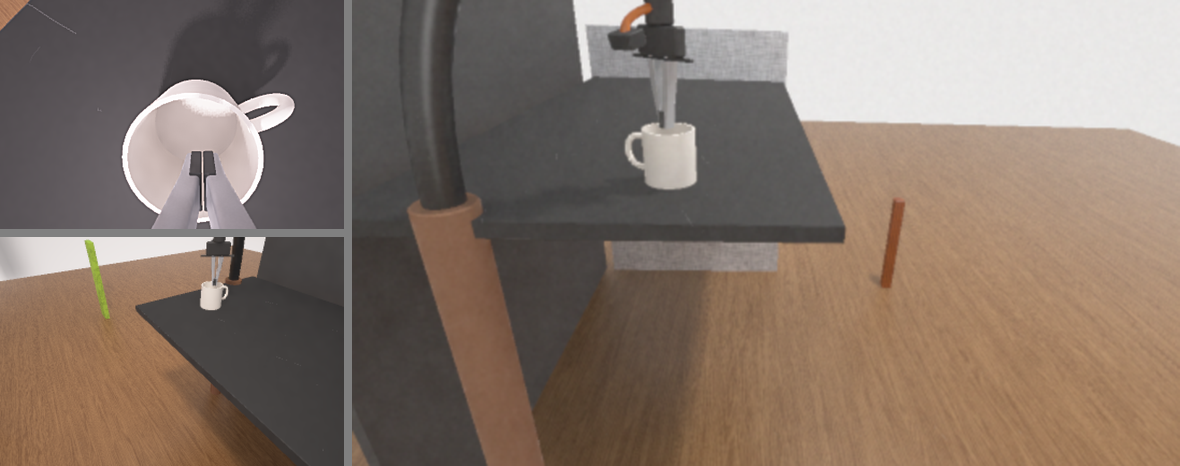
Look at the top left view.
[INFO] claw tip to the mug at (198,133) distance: 9 cm
